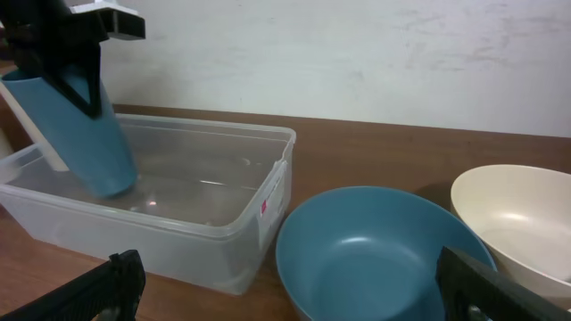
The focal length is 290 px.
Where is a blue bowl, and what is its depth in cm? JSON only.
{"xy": [363, 237], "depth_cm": 31.2}
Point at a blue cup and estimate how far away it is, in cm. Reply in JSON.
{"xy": [87, 141], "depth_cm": 33.9}
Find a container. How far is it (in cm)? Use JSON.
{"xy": [201, 203], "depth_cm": 40.0}
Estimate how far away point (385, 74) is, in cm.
55.1
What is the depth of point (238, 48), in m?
0.613
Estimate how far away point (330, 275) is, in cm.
28.5
